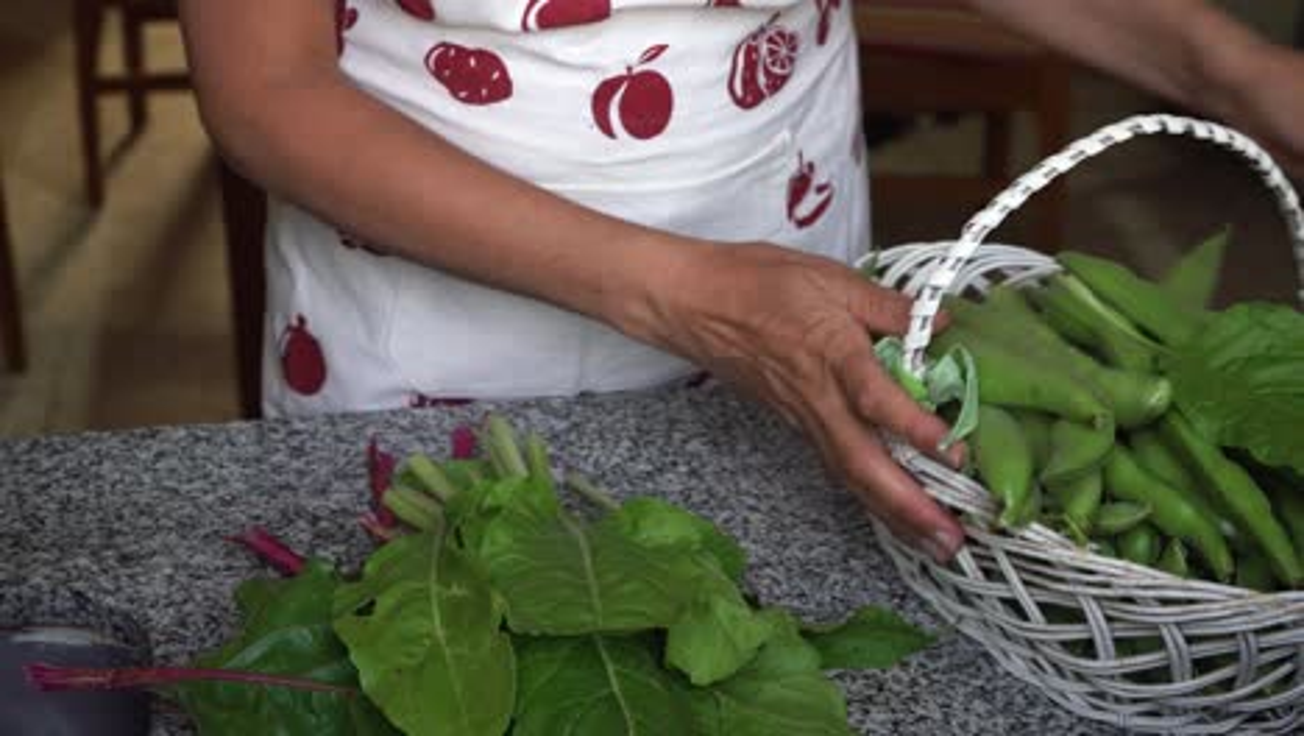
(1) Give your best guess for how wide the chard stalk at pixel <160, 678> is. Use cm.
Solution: About 1 centimeter
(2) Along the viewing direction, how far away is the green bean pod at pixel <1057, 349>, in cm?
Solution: About 139 centimeters
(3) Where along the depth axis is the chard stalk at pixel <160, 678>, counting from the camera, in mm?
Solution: About 1240 millimeters
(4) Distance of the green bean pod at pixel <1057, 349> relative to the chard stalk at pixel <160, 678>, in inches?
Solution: About 18 inches
